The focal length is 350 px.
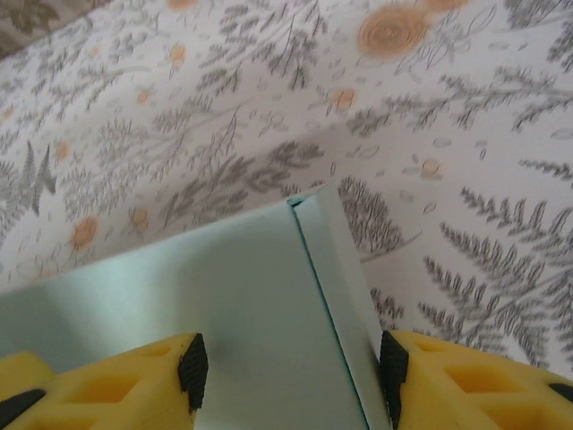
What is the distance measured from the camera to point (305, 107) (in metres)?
0.211

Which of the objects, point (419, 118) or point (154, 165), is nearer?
point (419, 118)

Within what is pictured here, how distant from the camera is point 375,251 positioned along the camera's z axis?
0.555 feet

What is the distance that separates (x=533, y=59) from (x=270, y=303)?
187mm

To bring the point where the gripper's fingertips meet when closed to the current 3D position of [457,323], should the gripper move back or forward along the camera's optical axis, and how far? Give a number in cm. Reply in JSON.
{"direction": "forward", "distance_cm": 5.5}

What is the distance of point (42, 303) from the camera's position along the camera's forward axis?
125mm

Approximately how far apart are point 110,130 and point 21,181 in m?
0.088

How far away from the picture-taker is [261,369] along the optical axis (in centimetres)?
8.8

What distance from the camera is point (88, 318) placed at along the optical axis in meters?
0.115

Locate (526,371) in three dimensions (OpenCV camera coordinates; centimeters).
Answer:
(4.6, 3.0, 6.7)

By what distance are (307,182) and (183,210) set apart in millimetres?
79

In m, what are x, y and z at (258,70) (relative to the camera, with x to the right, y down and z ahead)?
(-0.021, -0.096, 0.232)

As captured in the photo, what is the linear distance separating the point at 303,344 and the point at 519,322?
0.359ft

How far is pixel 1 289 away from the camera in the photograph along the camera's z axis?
0.793 feet

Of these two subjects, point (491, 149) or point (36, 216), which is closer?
point (491, 149)

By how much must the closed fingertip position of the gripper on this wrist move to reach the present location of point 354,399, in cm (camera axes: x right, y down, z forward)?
(1.4, 0.8, -1.2)

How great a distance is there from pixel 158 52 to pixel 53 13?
178mm

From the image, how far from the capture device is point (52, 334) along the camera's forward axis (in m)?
0.125

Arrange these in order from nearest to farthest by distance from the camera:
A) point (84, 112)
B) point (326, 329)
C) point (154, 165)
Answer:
point (326, 329) → point (154, 165) → point (84, 112)

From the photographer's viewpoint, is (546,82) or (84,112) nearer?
(546,82)

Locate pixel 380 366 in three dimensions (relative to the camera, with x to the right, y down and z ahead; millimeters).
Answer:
(25, 41, 94)

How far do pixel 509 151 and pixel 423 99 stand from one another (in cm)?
5.1

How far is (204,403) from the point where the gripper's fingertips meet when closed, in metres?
0.030

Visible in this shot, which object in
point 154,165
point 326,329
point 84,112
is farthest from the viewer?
point 84,112

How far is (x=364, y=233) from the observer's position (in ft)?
0.570

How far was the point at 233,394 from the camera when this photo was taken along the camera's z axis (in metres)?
0.093

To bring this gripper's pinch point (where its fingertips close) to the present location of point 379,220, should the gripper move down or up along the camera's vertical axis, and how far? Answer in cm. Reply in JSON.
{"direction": "up", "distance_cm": 3.3}
